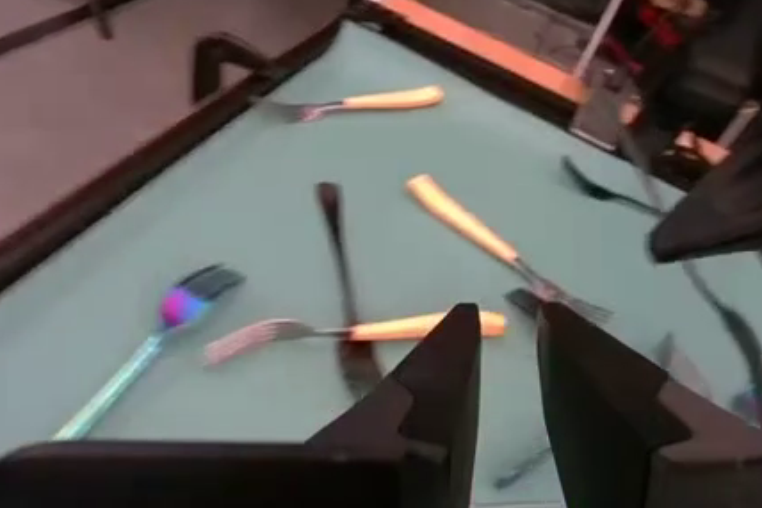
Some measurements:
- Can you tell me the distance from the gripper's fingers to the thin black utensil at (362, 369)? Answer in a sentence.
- The distance from the fingertips to the thin black utensil at (362, 369) is 10.9 inches.
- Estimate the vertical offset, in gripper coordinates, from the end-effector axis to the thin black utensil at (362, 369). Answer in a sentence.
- The gripper's vertical error to the thin black utensil at (362, 369), expressed in its own frame, is 6.2 inches down.
